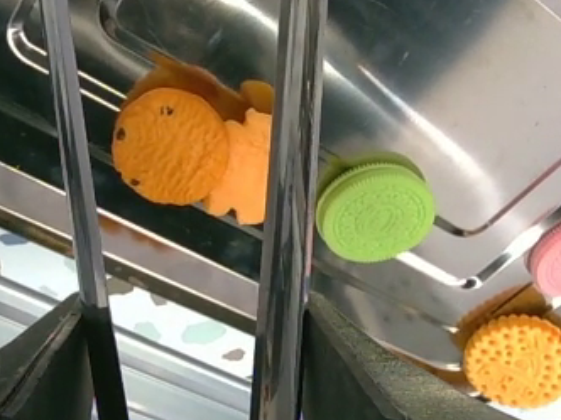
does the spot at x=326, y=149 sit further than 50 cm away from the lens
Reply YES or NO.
NO.
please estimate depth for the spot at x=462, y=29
That's 22.8 cm.
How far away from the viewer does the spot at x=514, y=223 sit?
Approximately 28.6 cm.
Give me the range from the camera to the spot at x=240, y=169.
Around 23.3 cm.
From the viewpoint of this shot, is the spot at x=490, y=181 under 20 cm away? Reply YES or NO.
NO.
